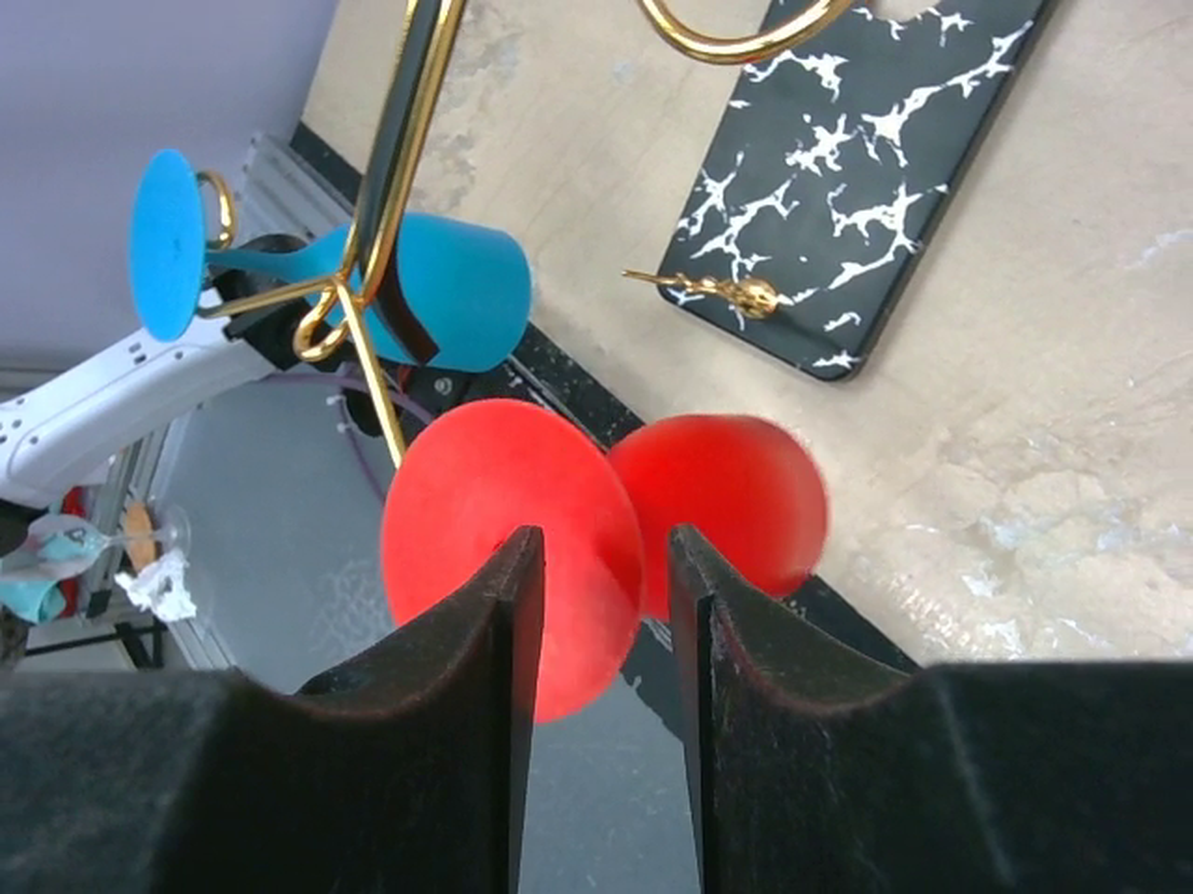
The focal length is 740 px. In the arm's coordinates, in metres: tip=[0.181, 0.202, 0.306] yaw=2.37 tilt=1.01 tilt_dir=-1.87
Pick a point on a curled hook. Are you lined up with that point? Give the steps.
Curled hook: pixel (718, 51)
Going straight down, the gripper lands at: (629, 529)
Offset right in the image ≈ 0.023 m
Offset up in the image ≈ 0.094 m
Image right, in the arm's axes = (cos(yaw), sin(yaw)) = (cos(2.37), sin(2.37)) = (-0.717, 0.697)
Image up, in the arm's axes = (-sin(yaw), cos(yaw)) = (-0.697, -0.717)
Move = offset right × image right + offset up × image up = 0.023 × (-0.717, 0.697) + 0.094 × (-0.697, -0.717) = (-0.082, -0.051) m
Target = tip + move = (0.181, 0.202) + (-0.082, -0.051) = (0.099, 0.151) m
Distance to move = √((-0.082)² + (-0.051)²) = 0.097 m
Lined up (within 0.02 m)? 0.097 ≥ 0.02, so no
